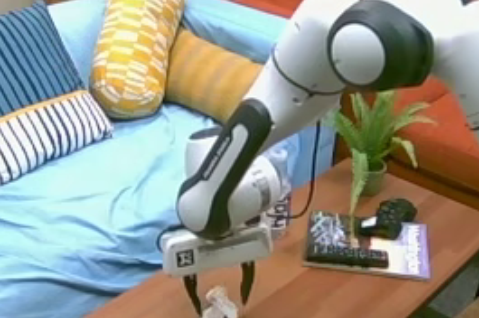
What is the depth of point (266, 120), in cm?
95.8
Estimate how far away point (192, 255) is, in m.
1.256
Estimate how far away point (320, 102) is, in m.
0.953
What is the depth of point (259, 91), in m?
0.973
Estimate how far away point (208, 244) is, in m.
1.259
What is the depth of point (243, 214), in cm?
109.5
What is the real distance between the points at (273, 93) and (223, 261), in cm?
40.2
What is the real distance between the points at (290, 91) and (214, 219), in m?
0.226
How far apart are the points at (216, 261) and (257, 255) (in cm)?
7.8
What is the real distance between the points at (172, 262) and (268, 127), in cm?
37.5
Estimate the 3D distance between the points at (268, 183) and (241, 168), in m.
0.130
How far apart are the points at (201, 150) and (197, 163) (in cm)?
2.3
